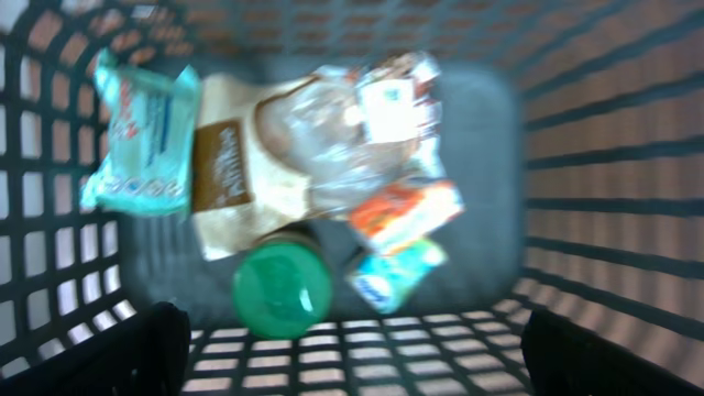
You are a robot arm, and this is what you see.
Increasing the gripper's distance from the basket seen at (570, 94) requires a lateral move to the left.
Taking the basket seen at (570, 94) as reference, the teal packet seen at (138, 186) appears on the left side in the photo.
Along the image's vertical axis, the basket seen at (570, 94) is displaced from the teal packet seen at (138, 186) in this direction: up.
